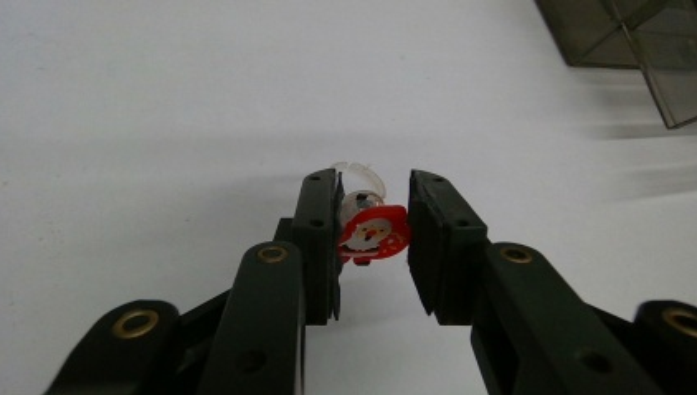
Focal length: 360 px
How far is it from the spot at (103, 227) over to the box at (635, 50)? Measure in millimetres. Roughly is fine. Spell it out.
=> two hundred eighty-two millimetres
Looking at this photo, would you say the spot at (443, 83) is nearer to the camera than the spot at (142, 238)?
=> no
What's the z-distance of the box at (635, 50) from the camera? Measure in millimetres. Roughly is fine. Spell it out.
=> two hundred six millimetres
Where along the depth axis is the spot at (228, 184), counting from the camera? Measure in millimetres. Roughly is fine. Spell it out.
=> one hundred forty-four millimetres
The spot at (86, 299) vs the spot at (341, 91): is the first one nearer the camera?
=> yes
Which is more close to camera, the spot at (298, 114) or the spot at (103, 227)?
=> the spot at (103, 227)
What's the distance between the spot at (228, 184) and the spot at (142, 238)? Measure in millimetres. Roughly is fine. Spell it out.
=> thirty-six millimetres
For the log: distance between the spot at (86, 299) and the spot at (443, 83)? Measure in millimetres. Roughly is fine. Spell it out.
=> one hundred eighty-nine millimetres
